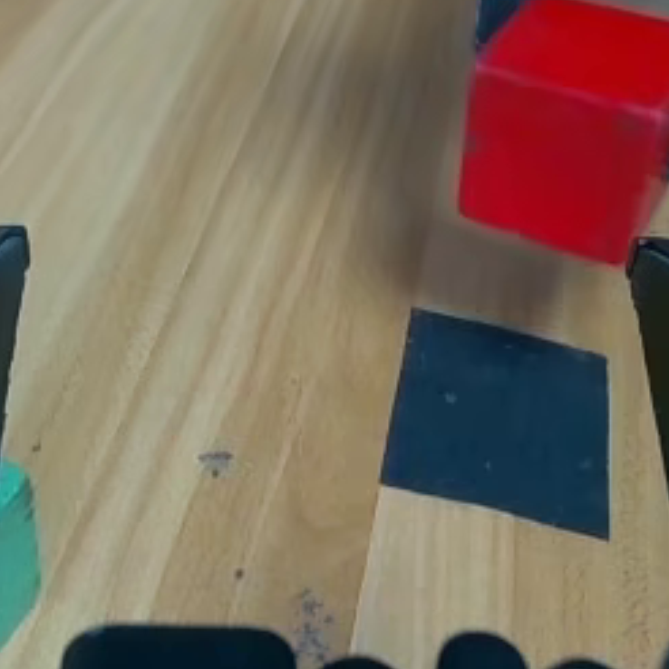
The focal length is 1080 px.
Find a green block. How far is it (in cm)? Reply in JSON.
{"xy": [6, 572], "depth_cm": 18.2}
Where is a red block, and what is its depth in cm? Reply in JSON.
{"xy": [580, 88], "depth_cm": 20.7}
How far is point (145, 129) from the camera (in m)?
0.315
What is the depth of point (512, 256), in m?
0.286
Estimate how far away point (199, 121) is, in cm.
32.1
